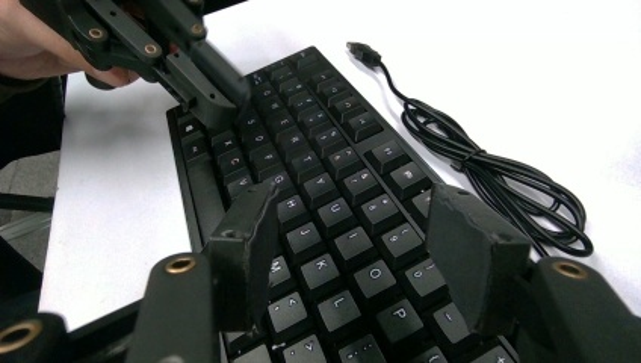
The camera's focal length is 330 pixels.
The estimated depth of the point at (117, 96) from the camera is 12.1 in.
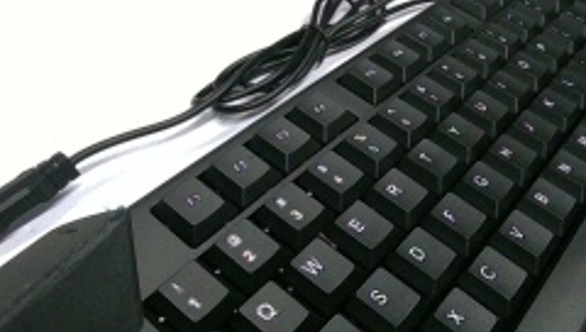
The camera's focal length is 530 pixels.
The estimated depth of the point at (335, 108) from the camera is 7.3 in.
